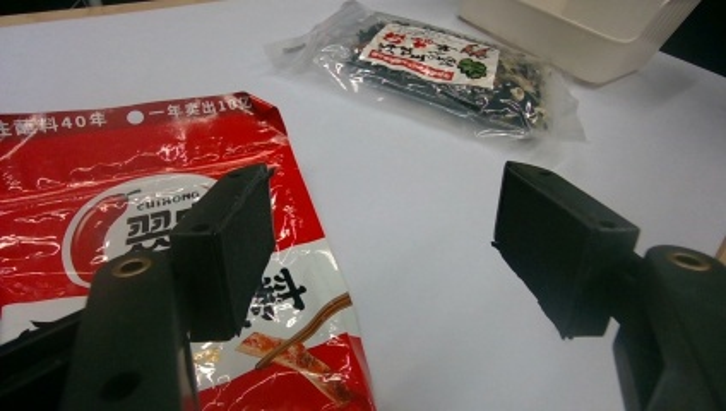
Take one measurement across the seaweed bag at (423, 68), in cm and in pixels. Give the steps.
Physical size ≈ 27.4 cm
Opposite edges: (311, 31), (577, 120)
Apparent size = √((577 - 311)² + (120 - 31)²) = 280 px
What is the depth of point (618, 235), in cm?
7.2
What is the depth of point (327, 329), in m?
0.166
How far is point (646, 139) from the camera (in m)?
0.347
